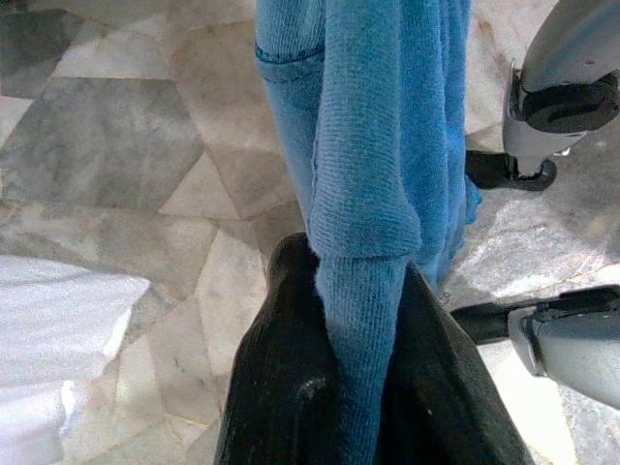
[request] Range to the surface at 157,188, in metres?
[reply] 0.83 m, roughly.
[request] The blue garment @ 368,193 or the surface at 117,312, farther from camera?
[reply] Probably the surface at 117,312.
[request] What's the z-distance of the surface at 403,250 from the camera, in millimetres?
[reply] About 60 mm from the camera.
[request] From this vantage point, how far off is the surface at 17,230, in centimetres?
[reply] Somewhere near 87 cm.
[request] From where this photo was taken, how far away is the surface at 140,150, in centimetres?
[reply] I'd say 85 cm.
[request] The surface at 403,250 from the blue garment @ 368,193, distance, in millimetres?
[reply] Roughly 10 mm in a straight line.
